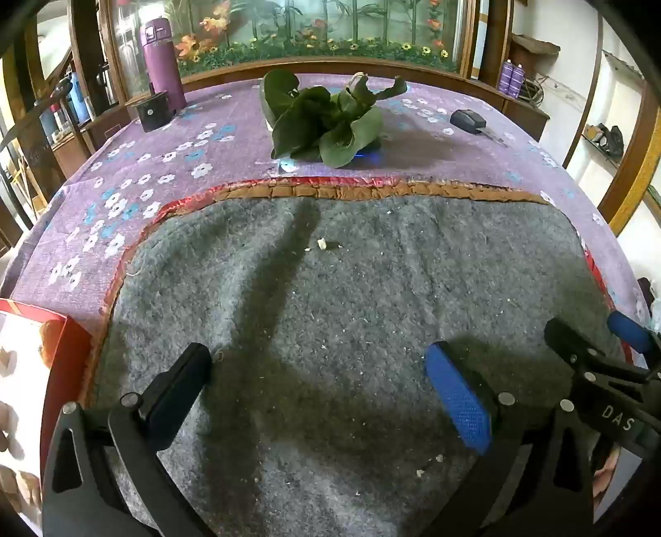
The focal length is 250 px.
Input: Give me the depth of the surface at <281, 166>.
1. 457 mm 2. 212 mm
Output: 2.
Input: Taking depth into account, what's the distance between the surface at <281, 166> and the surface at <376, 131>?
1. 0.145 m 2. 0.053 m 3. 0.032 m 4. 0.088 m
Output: 4.
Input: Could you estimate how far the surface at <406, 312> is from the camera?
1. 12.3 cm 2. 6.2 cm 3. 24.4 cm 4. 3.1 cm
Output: 1.
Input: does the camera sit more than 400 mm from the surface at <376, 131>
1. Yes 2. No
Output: 2.
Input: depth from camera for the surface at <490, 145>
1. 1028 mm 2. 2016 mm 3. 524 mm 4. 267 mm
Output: 4.
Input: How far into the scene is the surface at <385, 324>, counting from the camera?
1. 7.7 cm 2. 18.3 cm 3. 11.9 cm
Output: 3.
